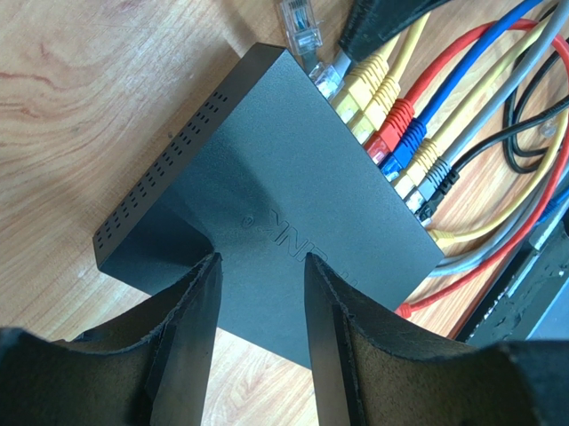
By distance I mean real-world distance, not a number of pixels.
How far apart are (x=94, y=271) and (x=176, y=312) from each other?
0.085 m

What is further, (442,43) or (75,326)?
(442,43)

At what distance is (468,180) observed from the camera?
0.292 metres

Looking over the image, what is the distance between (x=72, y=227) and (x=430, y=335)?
13.0 cm

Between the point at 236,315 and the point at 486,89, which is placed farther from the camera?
the point at 486,89

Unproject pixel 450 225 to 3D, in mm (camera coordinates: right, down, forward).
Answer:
(125, 10, 297)

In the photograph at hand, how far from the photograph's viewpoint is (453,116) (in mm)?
199

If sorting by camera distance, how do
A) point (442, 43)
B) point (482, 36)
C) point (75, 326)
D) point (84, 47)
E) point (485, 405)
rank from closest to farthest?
1. point (485, 405)
2. point (84, 47)
3. point (75, 326)
4. point (482, 36)
5. point (442, 43)

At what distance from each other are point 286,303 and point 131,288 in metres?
0.070

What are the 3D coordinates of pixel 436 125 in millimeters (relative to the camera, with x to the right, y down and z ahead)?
(94, -54, 244)

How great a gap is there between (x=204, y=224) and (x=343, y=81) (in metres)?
0.082

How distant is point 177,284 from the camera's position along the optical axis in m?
0.106

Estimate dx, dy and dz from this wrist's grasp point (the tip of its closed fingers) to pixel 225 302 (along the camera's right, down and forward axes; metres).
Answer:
(-0.015, 0.018, 0.011)

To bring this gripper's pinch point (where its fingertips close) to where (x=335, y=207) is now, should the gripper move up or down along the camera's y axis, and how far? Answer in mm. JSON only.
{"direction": "up", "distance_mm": 22}

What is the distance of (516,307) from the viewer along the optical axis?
41.6 cm

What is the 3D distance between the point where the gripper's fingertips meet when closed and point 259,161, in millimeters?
39

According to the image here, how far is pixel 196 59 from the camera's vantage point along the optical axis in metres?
0.150

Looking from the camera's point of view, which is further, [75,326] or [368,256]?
[368,256]

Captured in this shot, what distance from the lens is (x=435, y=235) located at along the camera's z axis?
0.936ft

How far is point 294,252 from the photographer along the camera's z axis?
16.9cm

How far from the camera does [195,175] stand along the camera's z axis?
0.133 m

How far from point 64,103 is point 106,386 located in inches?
4.51

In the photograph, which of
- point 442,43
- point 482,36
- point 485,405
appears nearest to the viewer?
point 485,405

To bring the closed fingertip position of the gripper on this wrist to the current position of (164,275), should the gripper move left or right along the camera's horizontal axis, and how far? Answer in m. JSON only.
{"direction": "left", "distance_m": 0.036}

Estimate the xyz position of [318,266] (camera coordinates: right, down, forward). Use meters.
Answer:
(0.011, 0.018, 0.127)

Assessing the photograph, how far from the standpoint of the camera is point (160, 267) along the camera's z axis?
140 millimetres

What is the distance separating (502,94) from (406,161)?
6.5cm
